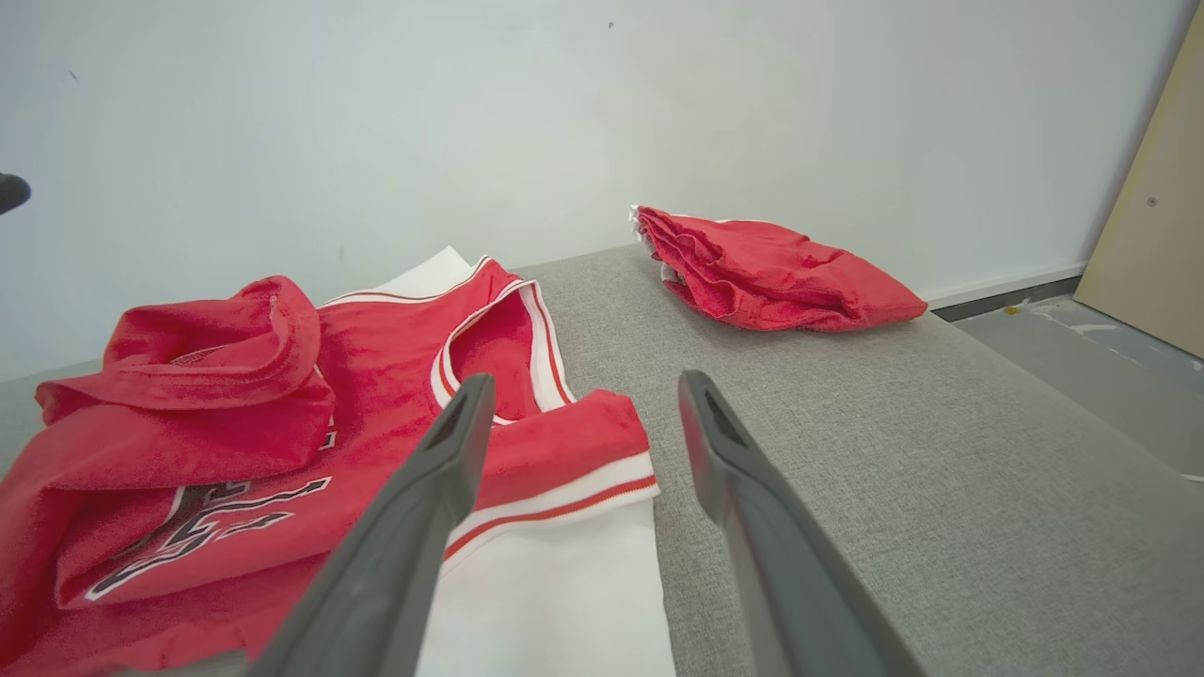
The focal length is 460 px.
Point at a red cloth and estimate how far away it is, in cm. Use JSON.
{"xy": [758, 278], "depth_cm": 27.9}
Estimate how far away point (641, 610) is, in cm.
16.7
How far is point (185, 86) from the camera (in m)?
0.458
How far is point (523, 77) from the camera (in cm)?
52.1
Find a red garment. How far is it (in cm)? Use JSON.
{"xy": [182, 598], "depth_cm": 16.7}
